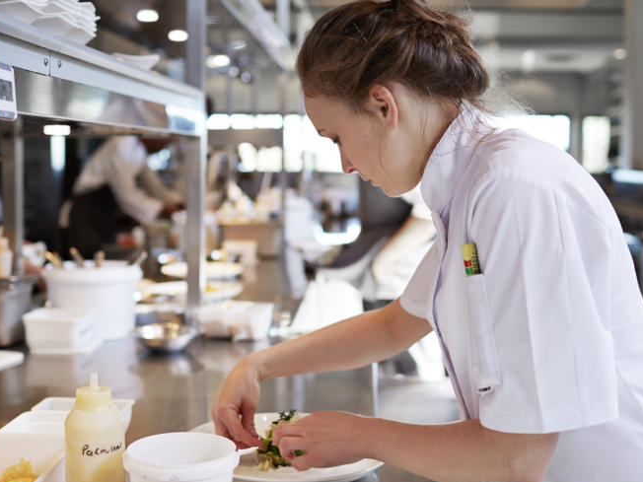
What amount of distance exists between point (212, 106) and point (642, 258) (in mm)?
3625

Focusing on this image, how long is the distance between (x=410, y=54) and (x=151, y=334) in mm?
1282

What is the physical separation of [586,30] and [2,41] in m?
10.2

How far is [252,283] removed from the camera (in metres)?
3.21

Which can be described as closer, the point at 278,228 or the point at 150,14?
the point at 150,14

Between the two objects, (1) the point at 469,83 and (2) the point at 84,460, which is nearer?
(2) the point at 84,460

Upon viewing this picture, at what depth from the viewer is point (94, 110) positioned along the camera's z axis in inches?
50.6

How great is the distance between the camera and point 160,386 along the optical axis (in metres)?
1.72

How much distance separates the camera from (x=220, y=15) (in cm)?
271

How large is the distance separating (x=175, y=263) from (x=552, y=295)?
257 cm

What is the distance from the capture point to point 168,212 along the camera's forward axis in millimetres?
5908

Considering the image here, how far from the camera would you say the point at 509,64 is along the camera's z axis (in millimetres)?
12886

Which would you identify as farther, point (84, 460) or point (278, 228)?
point (278, 228)

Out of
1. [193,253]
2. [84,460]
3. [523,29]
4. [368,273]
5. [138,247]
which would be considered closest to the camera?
[84,460]

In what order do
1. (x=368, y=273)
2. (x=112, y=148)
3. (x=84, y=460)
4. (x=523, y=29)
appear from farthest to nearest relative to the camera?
(x=523, y=29) → (x=112, y=148) → (x=368, y=273) → (x=84, y=460)

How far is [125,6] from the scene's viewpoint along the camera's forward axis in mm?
2264

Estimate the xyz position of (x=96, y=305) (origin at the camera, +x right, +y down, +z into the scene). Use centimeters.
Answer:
(-59, 17, 209)

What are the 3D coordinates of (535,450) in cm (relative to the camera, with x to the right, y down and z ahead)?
(25, 24, 90)

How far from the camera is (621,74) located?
29.6 feet

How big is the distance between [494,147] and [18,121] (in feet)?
3.41

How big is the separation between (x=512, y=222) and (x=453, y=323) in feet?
0.71

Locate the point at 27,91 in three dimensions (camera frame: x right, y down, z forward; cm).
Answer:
(-38, -19, 101)

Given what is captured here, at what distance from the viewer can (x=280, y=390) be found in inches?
68.6
